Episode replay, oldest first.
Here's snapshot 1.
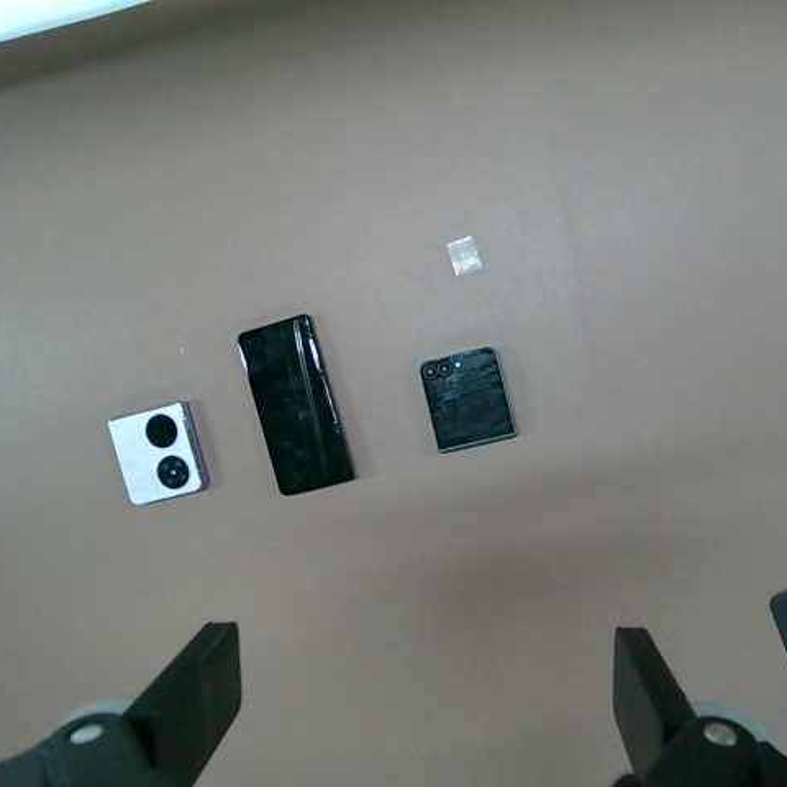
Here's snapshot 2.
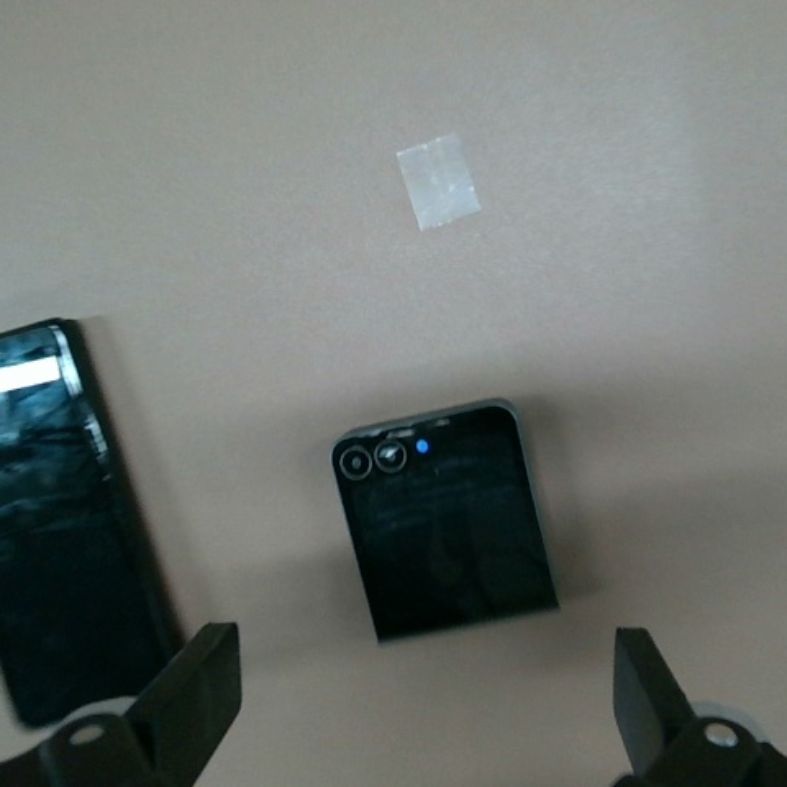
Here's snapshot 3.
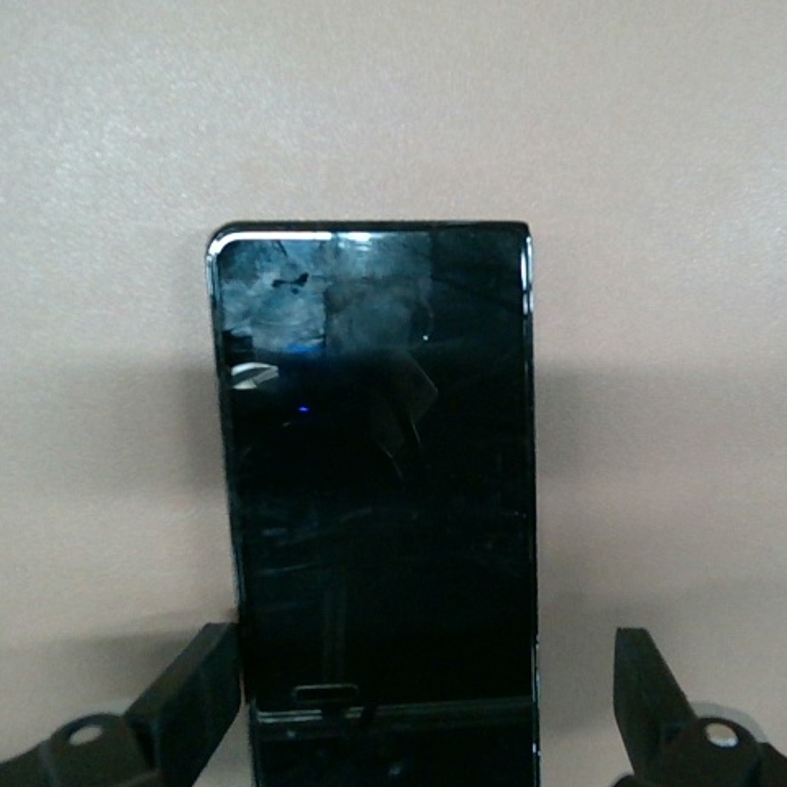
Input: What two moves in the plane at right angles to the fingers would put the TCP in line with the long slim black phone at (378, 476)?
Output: Left: 0.9 cm / up: 4.8 cm.
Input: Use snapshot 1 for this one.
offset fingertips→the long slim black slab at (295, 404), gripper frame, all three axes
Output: Left: 14.9 cm / up: 2.2 cm / forward: 42.0 cm.
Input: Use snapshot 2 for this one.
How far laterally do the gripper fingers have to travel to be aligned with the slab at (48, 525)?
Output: Left: 15.5 cm.
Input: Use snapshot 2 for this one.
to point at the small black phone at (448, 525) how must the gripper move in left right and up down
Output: Right: 0.3 cm / up: 1.0 cm.
